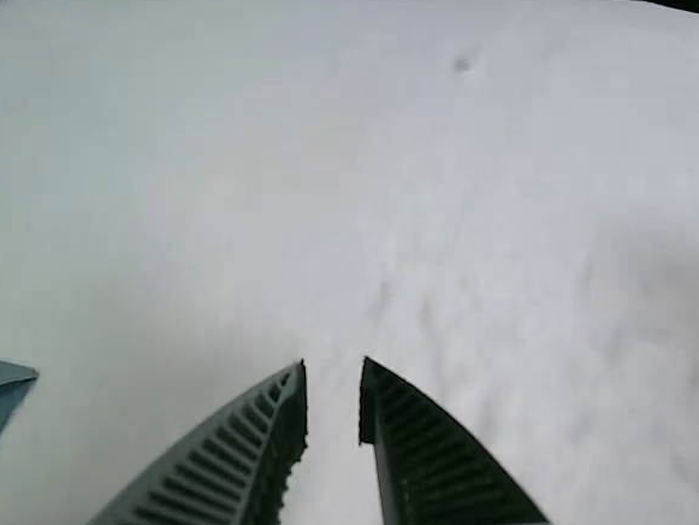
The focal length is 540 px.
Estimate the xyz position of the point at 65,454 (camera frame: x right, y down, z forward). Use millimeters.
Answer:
(-111, 75, 210)

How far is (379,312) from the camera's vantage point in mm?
243

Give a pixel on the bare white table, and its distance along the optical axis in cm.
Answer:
(314,163), 30.1 cm

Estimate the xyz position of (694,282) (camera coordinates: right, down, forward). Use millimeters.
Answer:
(155, 9, 247)

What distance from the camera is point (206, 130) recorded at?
0.320 metres

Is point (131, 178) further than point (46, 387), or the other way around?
point (131, 178)

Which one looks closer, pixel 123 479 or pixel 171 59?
pixel 123 479

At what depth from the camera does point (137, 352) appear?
9.26 inches

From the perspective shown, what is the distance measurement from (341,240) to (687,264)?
16.0cm

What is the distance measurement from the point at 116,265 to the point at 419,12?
0.894ft

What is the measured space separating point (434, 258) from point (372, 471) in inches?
4.08

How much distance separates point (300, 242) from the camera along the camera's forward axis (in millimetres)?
268

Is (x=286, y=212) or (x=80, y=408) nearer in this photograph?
(x=80, y=408)

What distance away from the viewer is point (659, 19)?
372 millimetres

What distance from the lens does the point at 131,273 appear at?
0.854ft

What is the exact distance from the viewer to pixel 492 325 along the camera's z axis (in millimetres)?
238

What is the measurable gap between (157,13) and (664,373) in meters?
0.395

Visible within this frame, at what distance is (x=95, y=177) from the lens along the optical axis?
300mm
